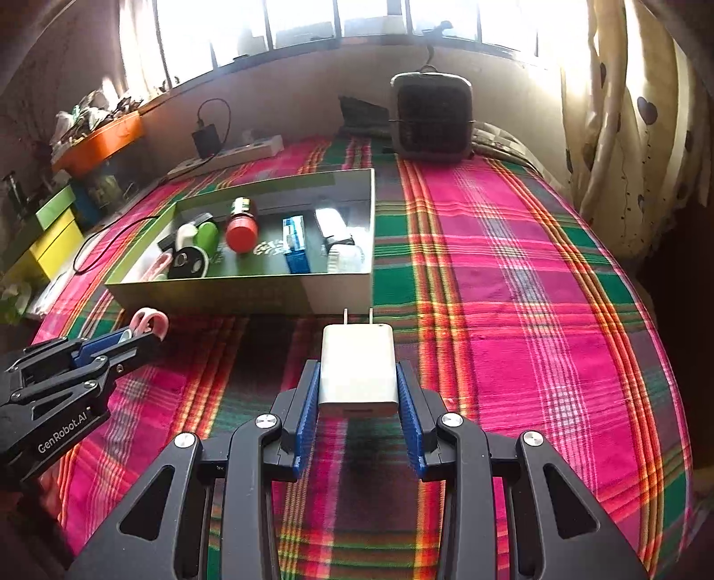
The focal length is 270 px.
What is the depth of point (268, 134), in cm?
49.4
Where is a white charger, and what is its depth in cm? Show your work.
Position in the image: (358, 365)
Opposite edges: (321, 363), (395, 363)
Size in the image = 395 - 321 = 74 px
Physical size ≈ 3.1 cm
Distance from the camera = focal length × physical size / size in the image = 270 × 3.1 / 74 = 11.3 cm
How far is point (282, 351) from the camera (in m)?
0.159
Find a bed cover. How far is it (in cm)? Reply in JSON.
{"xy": [512, 311], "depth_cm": 16.0}
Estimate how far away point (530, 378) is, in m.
0.128
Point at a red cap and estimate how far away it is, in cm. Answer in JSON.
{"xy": [241, 232], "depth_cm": 20.9}
